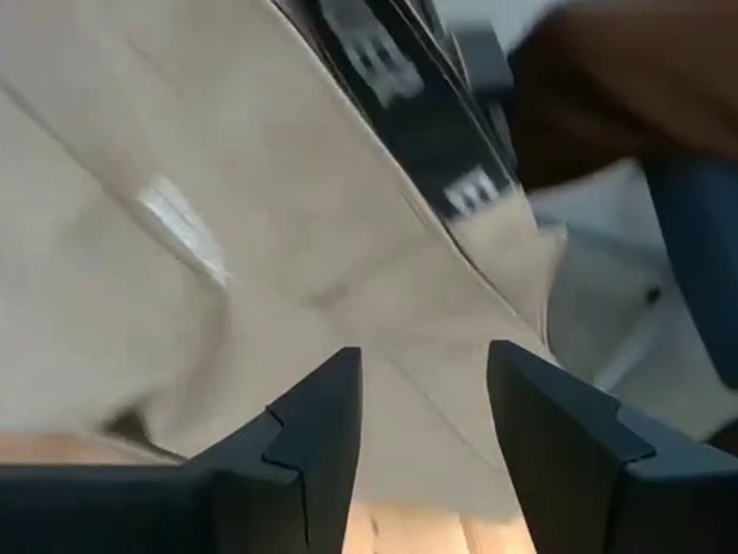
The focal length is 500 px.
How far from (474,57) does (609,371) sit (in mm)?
773

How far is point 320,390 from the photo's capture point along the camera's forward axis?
0.263 feet

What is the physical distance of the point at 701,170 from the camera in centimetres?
56.4

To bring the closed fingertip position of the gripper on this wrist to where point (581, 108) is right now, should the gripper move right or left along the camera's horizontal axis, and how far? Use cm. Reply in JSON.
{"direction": "right", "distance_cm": 25.4}

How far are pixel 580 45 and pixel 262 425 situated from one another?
25.21 inches

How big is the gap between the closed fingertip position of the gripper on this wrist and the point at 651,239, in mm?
996

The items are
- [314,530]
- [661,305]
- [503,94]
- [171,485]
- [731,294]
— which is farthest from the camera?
[661,305]

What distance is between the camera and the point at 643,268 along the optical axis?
957 millimetres

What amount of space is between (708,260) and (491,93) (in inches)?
17.03

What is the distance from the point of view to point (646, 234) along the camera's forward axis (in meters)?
0.95

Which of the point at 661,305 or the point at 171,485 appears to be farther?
the point at 661,305

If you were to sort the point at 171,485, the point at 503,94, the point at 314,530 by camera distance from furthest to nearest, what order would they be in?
the point at 503,94 > the point at 314,530 > the point at 171,485

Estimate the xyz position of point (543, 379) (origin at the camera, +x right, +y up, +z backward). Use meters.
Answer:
(0.030, -0.017, -0.084)

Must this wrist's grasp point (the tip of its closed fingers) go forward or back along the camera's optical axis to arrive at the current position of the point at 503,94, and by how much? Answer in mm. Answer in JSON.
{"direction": "forward", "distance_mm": 157}

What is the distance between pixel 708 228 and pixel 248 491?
25.41 inches

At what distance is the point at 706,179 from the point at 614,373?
427 mm

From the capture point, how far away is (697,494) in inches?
1.85

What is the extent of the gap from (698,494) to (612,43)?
634 mm

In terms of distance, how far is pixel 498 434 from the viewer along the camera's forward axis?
0.319 ft

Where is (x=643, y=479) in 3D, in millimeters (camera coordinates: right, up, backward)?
(31, -23, -55)

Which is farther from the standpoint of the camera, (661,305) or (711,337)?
(661,305)

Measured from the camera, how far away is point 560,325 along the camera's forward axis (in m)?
0.96

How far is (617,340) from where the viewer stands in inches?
36.68

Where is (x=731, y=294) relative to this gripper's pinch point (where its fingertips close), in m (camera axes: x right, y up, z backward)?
(0.381, 0.001, -0.419)

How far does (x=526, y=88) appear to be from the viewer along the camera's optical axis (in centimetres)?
66.0

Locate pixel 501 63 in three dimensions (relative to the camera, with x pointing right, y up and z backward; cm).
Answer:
(7.2, 11.4, -26.6)

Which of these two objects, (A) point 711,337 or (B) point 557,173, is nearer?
(A) point 711,337
